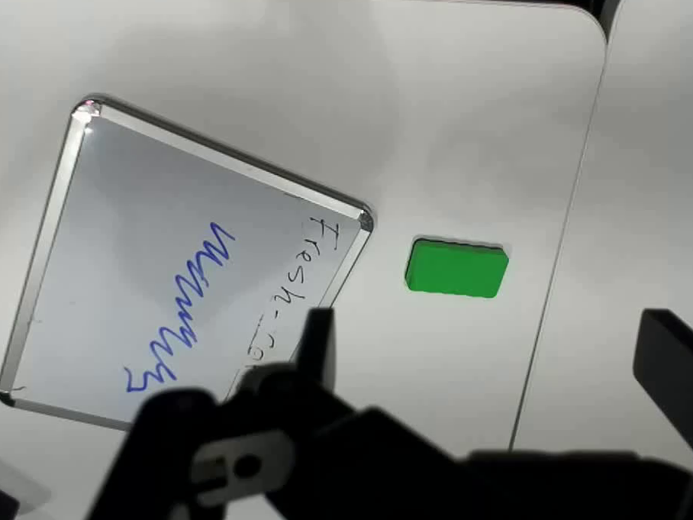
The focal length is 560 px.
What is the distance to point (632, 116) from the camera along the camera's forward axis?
544mm

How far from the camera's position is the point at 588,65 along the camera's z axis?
514 millimetres

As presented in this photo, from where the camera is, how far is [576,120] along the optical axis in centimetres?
54.0

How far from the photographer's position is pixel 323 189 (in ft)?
1.794

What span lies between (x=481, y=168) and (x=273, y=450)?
19.05 inches

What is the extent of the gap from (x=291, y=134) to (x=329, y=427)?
44.9 cm

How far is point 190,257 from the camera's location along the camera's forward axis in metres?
0.564

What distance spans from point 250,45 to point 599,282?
462mm

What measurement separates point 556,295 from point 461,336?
0.121 meters

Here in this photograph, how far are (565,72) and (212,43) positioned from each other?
31.8 cm

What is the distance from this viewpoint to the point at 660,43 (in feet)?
1.676

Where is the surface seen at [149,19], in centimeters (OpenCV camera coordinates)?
(-15.6, -19.1, 45.8)

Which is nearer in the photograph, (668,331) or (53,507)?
(668,331)

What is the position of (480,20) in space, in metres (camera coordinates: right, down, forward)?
(0.117, -0.208, 0.484)

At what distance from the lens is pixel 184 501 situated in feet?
0.283

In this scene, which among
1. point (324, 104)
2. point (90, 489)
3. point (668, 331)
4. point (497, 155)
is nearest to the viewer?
point (668, 331)

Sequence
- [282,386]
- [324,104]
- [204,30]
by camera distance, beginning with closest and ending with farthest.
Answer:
[282,386] < [204,30] < [324,104]

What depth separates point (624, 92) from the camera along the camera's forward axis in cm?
53.1

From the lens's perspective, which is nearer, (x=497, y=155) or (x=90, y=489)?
(x=497, y=155)

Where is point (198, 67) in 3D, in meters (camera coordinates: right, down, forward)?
(-0.124, -0.161, 0.480)

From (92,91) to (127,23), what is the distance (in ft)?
0.212

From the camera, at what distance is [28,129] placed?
19.39 inches
